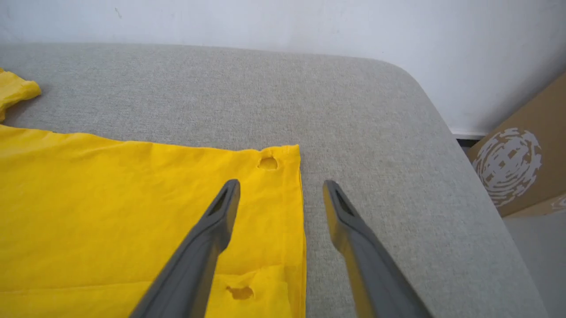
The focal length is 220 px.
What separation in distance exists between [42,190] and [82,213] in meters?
0.045

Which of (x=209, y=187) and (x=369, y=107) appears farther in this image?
(x=369, y=107)

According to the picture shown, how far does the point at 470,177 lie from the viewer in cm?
26.2

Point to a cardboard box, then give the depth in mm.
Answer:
(518,163), 578 mm

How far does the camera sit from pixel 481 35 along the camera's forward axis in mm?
452

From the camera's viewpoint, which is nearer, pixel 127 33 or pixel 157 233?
pixel 157 233

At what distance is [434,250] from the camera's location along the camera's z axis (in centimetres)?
20.0

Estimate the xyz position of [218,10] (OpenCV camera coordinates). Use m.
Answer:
(-0.125, -0.287, 0.420)

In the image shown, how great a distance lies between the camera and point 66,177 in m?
0.185

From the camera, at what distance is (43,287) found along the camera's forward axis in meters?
0.142

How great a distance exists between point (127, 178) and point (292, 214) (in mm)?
151

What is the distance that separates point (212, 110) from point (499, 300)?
1.115ft

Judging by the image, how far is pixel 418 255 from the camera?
0.638 ft

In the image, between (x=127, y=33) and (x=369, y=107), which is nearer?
(x=369, y=107)

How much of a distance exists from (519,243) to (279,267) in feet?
2.583

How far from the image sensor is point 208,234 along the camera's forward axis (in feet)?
0.251

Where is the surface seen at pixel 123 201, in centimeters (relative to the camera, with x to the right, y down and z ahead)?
(-13.4, 3.7, 18.1)

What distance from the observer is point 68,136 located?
0.675 ft
